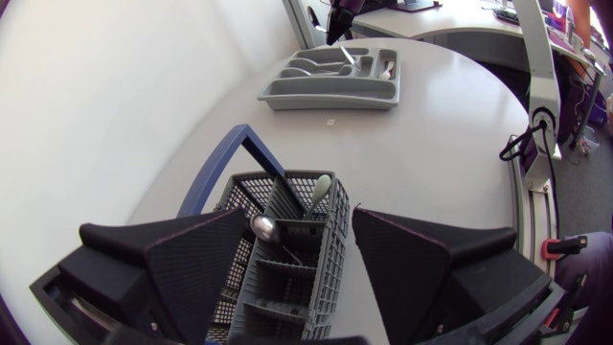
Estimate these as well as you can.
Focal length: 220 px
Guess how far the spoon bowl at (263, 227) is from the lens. 8.8 in.
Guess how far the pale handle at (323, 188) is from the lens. 8.9 in.
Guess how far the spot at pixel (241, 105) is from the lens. 27.2 in.
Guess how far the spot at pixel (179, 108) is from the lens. 25.9 in.
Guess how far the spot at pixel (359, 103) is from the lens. 18.0 in.
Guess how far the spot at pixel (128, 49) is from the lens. 17.7 in.
